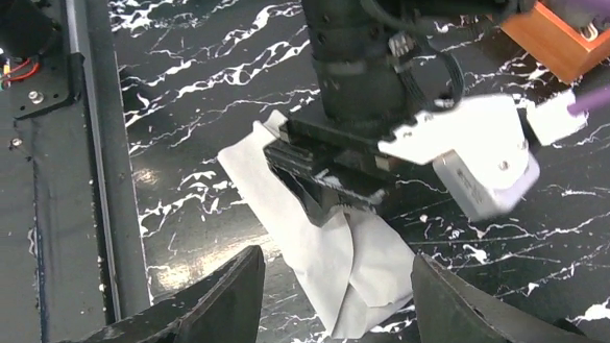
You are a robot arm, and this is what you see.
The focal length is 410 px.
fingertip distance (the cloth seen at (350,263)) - 8.1 inches
